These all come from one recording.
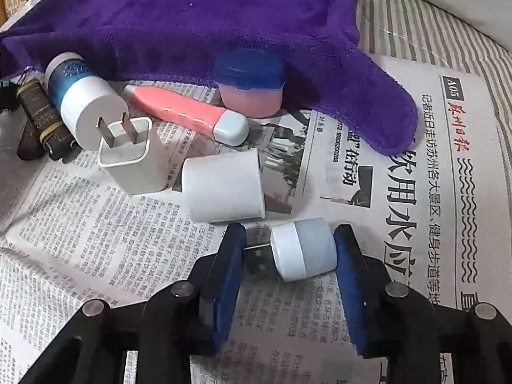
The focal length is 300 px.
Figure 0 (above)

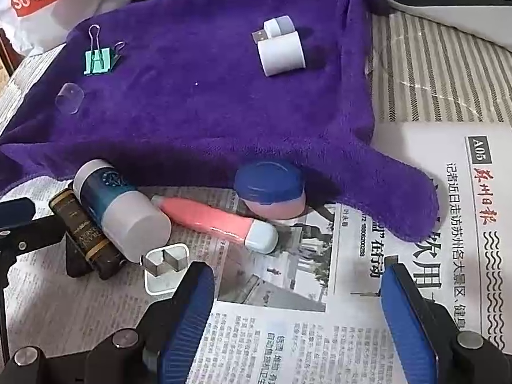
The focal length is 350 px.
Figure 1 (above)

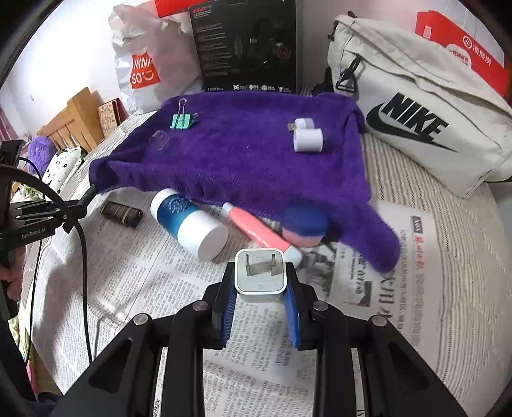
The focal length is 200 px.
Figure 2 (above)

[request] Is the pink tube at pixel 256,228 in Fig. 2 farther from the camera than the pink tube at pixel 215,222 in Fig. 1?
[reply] No.
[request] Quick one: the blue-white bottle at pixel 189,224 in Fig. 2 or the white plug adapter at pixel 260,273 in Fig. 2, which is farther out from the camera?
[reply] The blue-white bottle.
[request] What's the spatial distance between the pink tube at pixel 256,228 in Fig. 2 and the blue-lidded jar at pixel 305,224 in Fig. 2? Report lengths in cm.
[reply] ~4.5 centimetres.
